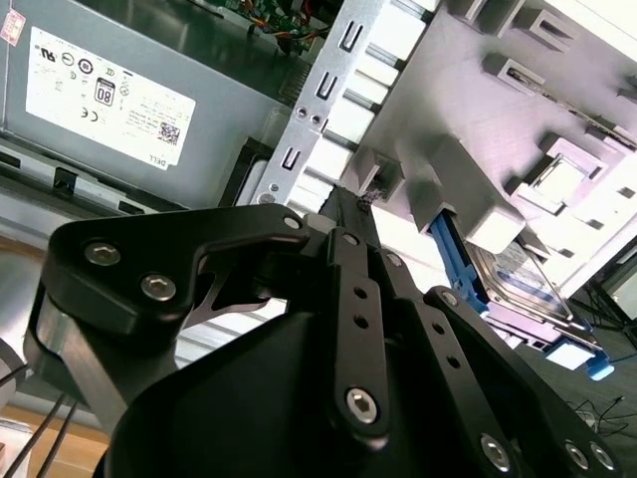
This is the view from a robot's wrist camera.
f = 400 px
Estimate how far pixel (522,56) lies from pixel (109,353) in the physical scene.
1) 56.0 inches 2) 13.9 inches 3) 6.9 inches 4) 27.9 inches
2) 13.9 inches
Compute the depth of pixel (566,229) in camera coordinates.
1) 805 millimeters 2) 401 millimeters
2) 401 millimeters
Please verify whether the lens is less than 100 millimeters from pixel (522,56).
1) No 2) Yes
1) No
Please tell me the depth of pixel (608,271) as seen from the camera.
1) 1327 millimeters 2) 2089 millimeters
1) 1327 millimeters
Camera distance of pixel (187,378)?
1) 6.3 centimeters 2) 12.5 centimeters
1) 6.3 centimeters
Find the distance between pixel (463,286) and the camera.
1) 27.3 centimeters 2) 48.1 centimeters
1) 27.3 centimeters
